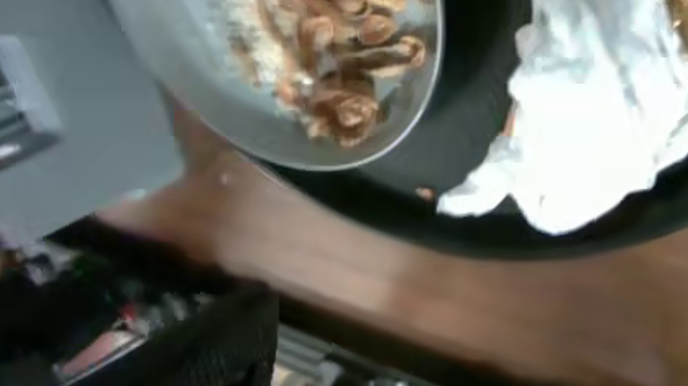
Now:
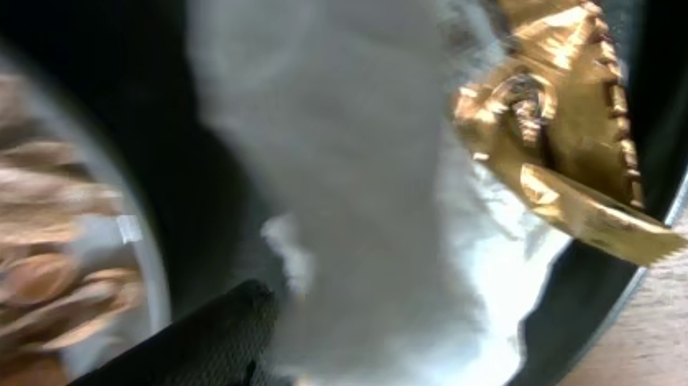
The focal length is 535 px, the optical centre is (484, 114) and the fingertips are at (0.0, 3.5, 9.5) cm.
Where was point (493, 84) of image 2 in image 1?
out of view
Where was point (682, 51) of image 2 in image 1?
out of view
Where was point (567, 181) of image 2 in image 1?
out of view
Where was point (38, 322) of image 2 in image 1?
[367, 57]
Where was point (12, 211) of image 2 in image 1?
out of view
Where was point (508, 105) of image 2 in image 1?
out of view
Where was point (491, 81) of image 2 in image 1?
out of view
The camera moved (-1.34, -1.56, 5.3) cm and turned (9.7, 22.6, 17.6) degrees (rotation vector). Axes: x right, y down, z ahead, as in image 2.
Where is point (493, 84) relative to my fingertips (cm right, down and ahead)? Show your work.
Match in image 1: out of view, so can't triangulate
Depth by eye ≈ 11.4 cm
Right of the camera = (x − centre x) × depth / focal length = (493 − 484) × 11.4 / 535 = 0.2 cm
Down from the camera = (y − centre y) × depth / focal length = (84 − 114) × 11.4 / 535 = -0.6 cm
From the fingertips = (right, down, depth) − fingertips = (0.2, -0.6, 11.4) − (0.0, 3.5, 9.5) = (0.2, -4.1, 1.9) cm
Between the fingers? no
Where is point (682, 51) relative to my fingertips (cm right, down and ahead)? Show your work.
Match in image 1: out of view, so can't triangulate
Depth by eye ≈ 14.5 cm
Right of the camera = (x − centre x) × depth / focal length = (682 − 484) × 14.5 / 535 = 5.4 cm
Down from the camera = (y − centre y) × depth / focal length = (51 − 114) × 14.5 / 535 = -1.7 cm
From the fingertips = (right, down, depth) − fingertips = (5.4, -1.7, 14.5) − (0.0, 3.5, 9.5) = (5.4, -5.2, 5.0) cm
Between the fingers? no
